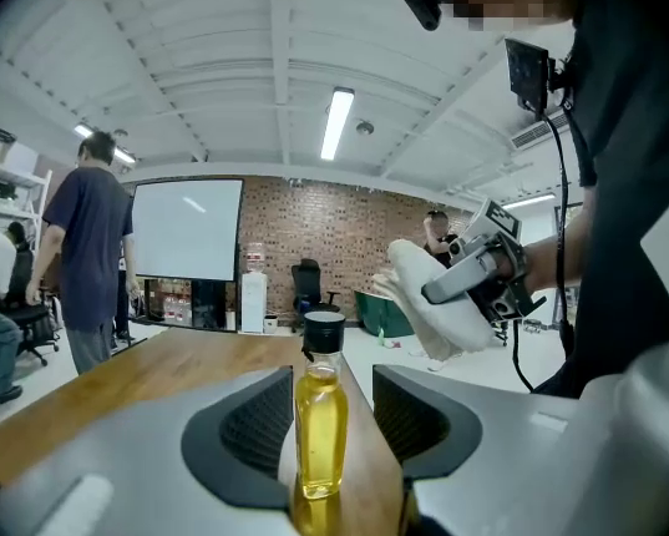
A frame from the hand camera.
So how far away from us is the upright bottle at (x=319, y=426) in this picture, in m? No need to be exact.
0.13m.
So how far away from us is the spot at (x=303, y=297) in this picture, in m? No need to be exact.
2.59m.
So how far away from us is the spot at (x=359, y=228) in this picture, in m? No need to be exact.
3.21m.
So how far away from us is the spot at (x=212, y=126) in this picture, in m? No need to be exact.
2.07m.
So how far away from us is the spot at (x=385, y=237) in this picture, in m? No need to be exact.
3.31m.
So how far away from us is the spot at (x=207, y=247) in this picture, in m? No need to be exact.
1.40m.
